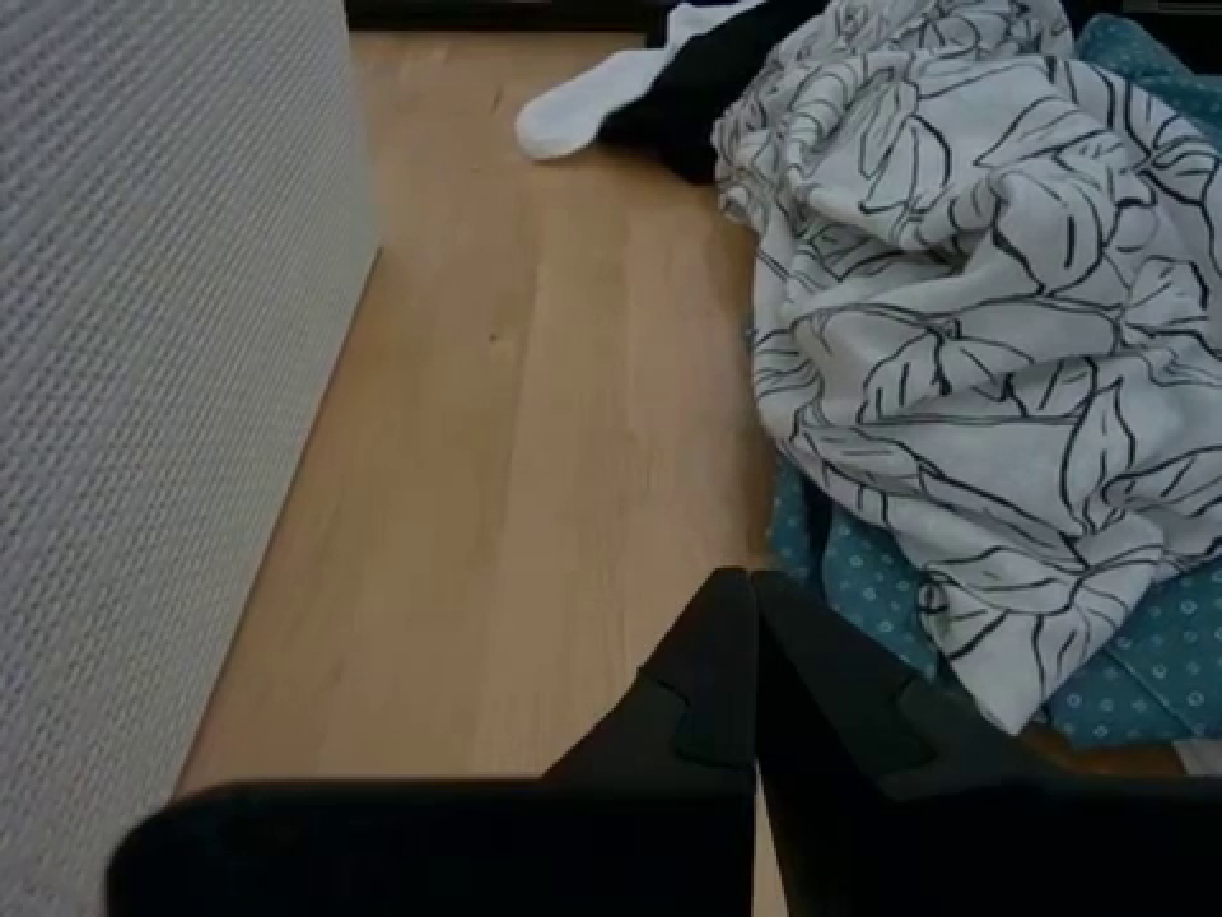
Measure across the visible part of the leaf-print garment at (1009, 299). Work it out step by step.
Physical span ≈ 14.7 cm
Edges: (798, 463), (1209, 145)
Span in pixels = sqrt((1209 - 798)^2 + (463 - 145)^2) = 520 px
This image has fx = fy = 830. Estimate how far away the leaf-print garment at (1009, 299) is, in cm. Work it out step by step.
Distance from the camera = focal length * physical span / span in pixels = 830 * 14.7 / 520 = 23.5 cm
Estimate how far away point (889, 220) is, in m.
0.244
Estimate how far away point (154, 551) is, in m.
0.198
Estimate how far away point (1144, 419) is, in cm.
21.6
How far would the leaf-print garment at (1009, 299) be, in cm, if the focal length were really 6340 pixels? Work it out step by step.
Distance from the camera = focal length * physical span / span in pixels = 6340 * 14.7 / 520 = 179.2 cm
